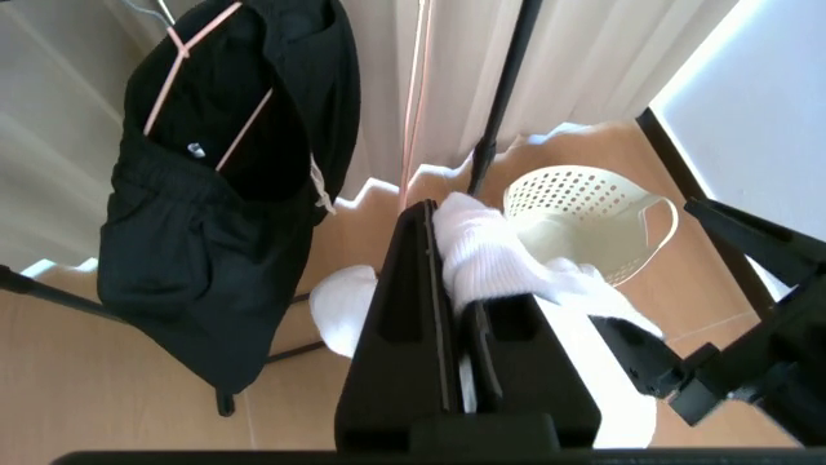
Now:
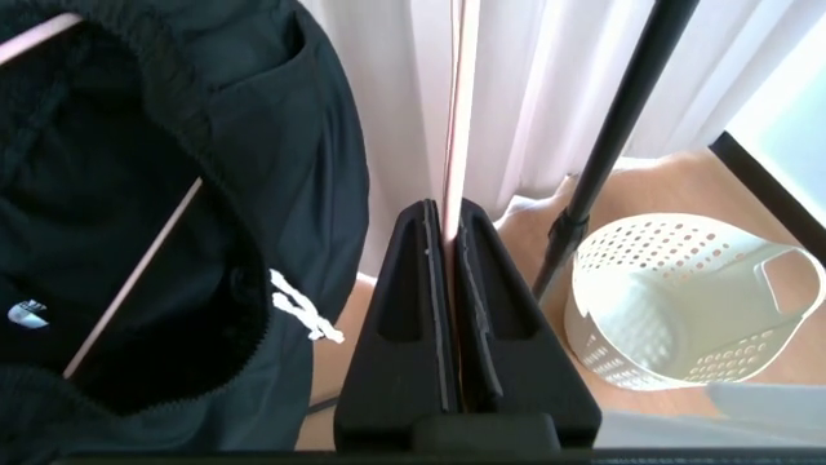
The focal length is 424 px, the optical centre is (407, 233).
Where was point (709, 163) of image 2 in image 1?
[633, 132]
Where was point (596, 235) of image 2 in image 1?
[527, 178]
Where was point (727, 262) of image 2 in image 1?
[622, 209]
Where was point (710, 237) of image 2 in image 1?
[613, 188]
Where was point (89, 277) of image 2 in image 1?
[220, 137]
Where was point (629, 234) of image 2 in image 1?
[554, 181]
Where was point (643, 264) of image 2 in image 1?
[565, 208]
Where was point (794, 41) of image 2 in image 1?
[698, 39]
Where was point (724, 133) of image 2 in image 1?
[647, 109]
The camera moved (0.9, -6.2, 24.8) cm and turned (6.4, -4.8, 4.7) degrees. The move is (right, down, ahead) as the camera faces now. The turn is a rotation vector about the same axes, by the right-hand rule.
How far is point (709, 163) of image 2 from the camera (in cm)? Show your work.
Same point in image 1: (633, 132)
Lens distortion: small
Without the rotation = (633, 132) rotated by (-6.4, 4.8, -4.7) degrees = (667, 157)
Shift in x = 667 - 709 = -42 px
Pixels from centre = 667 - 407 = 260 px
Depth = (focal length × move right - pixels from centre × move ahead) / shift = (424 × 0.9 - 260 × 24.8) / (-42) = (381.6 - 6448) / (-42) = -6066.4 / (-42) = 144.4 cm
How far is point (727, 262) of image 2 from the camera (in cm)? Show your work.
Same point in image 1: (622, 209)
Lens distortion: small
Without the rotation = (622, 209) rotated by (-6.4, 4.8, -4.7) degrees = (667, 237)
Shift in x = 667 - 727 = -60 px
Pixels from centre = 667 - 407 = 260 px
Depth = (focal length × move right - pixels from centre × move ahead) / shift = (424 × 0.9 - 260 × 24.8) / (-60) = (381.6 - 6448) / (-60) = -6066.4 / (-60) = 101.1 cm
